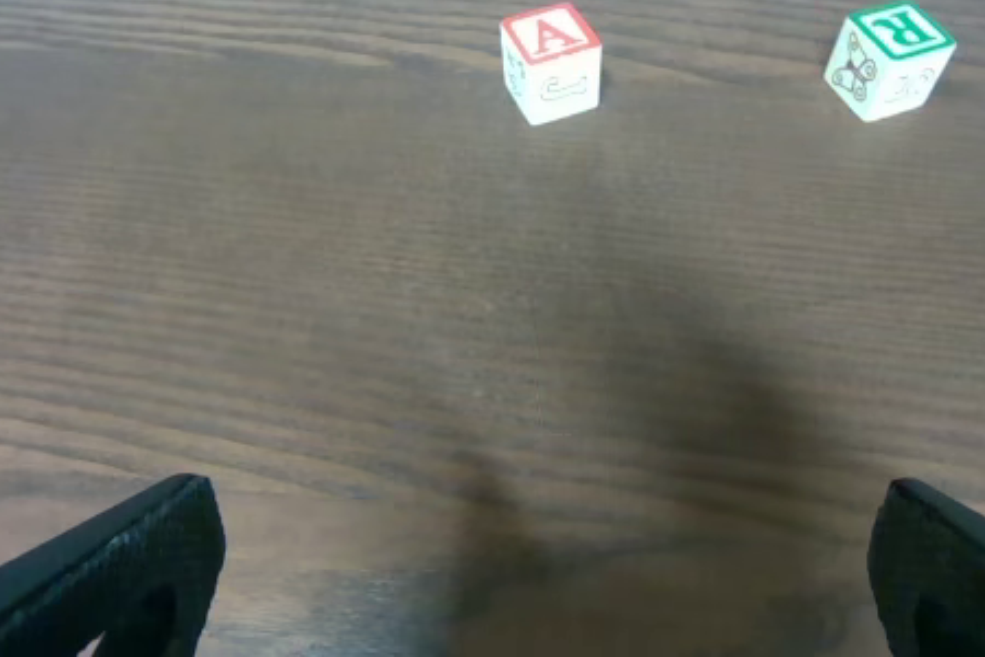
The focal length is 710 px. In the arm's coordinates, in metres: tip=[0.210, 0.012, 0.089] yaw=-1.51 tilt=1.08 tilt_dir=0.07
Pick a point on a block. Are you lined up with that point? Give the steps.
Block: at (896, 47)
Where the gripper would land, going straight down: (539, 633)
Error right in the image ≈ 0.128 m
Error up in the image ≈ 0.186 m
Image right, in the arm's axes = (cos(yaw), sin(yaw)) = (cos(-1.51), sin(-1.51)) = (0.061, -0.998)
Image up, in the arm's axes = (-sin(yaw), cos(yaw)) = (0.998, 0.061)
Move = error right * image right + error up * image up = 0.128 * (0.061, -0.998) + 0.186 * (0.998, 0.061) = (0.193, -0.116) m
Target = tip + move = (0.210, 0.012) + (0.193, -0.116) = (0.403, -0.104) m
Distance to move = sqrt(0.193^2 + (-0.116)^2) = 0.225 m
Lined up (within 0.02 m)? 0.225 >= 0.02, so no
